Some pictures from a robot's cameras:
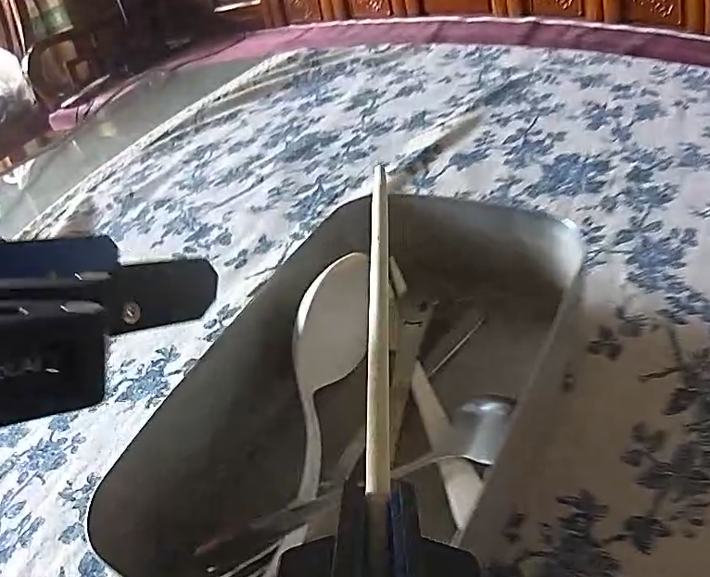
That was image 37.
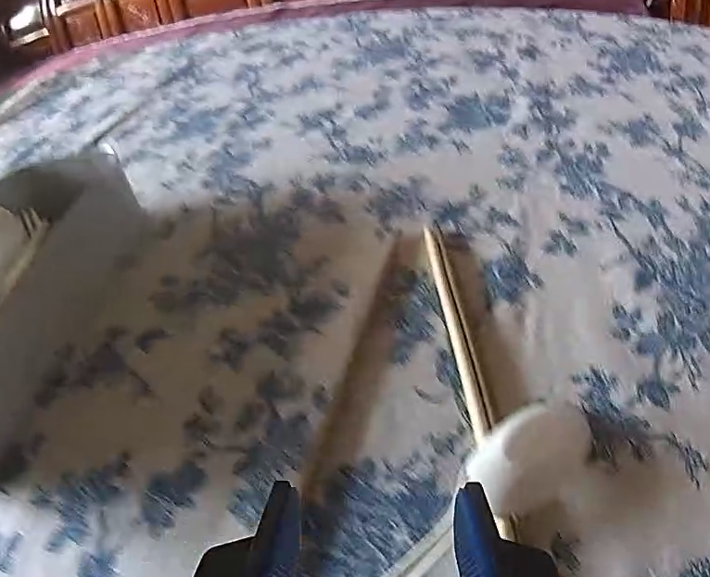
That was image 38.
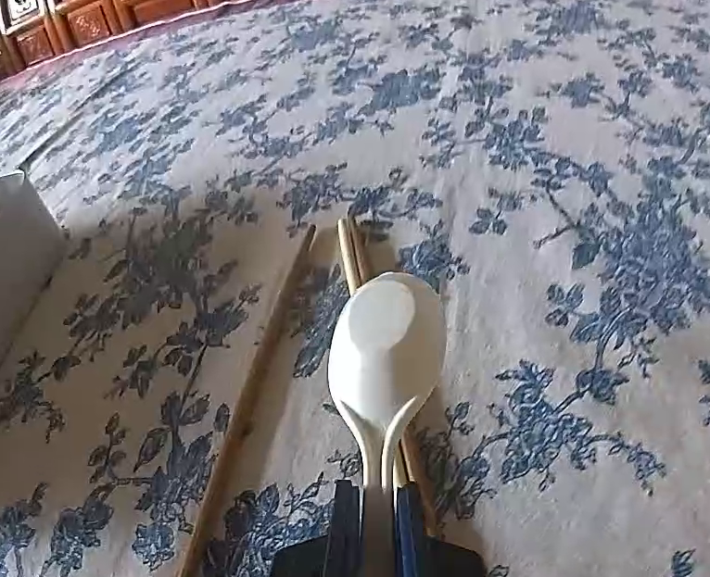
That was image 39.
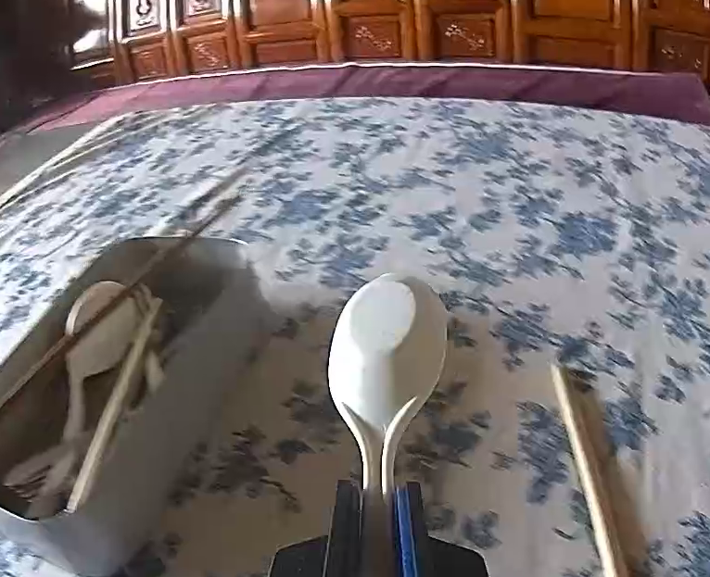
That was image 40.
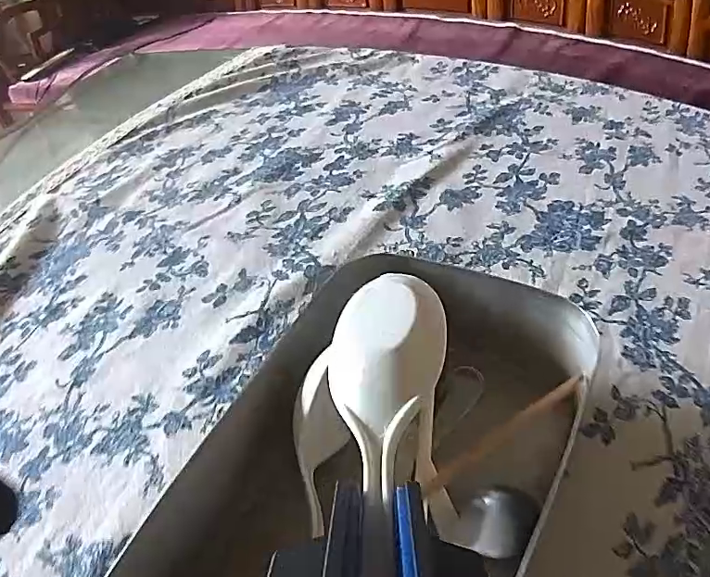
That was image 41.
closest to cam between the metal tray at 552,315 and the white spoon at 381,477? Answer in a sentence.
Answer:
The white spoon is closer to the camera.
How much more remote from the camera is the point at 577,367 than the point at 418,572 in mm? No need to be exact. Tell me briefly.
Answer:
145 mm behind.
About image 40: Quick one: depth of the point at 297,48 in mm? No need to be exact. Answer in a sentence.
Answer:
Its depth is about 1372 mm.
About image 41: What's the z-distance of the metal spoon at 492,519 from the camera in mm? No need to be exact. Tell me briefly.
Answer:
Maybe 206 mm.
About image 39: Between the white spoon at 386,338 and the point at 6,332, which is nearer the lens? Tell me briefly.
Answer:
Should be the white spoon at 386,338.
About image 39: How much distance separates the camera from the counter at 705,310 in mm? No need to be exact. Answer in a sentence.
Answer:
That's 189 mm.
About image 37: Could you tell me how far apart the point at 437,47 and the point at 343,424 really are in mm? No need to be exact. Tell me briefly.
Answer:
~541 mm
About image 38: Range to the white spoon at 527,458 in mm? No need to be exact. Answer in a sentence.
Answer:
I'd say 173 mm.
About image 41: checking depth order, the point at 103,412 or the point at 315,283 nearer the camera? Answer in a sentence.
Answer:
I'd say the point at 103,412.
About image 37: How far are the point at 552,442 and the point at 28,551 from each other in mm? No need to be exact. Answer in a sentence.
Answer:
My estimate is 249 mm.
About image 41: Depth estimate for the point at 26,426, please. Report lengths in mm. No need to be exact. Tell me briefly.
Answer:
Estimated at 286 mm.
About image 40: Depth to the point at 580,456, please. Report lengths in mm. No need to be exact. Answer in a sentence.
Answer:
It's 249 mm away.
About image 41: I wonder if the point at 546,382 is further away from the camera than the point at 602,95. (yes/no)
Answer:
No.
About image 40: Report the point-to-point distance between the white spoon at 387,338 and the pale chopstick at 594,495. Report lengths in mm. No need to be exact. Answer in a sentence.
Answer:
It's about 155 mm.
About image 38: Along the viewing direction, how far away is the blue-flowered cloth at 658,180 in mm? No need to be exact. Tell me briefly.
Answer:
Close to 301 mm.
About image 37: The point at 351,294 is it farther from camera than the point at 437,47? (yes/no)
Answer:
No.
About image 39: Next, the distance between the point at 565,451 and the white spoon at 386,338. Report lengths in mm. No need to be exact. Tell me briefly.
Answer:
Around 72 mm, point to point.
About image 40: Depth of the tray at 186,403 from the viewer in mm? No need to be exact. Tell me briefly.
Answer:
Approximately 277 mm.
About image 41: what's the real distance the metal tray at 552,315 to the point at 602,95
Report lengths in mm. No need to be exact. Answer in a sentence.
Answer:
That's roughly 394 mm.
